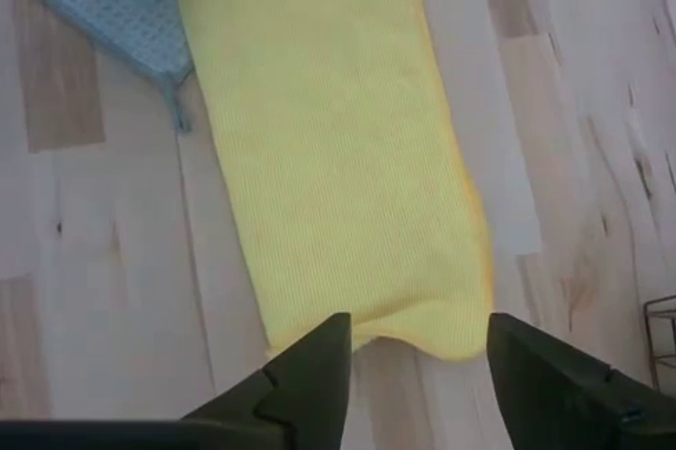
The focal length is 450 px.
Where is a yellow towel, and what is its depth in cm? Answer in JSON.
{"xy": [355, 201], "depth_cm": 27.6}
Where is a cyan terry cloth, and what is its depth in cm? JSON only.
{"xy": [133, 27], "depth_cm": 28.5}
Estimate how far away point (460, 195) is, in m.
0.281
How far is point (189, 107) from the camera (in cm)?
28.4
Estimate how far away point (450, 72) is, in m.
0.300
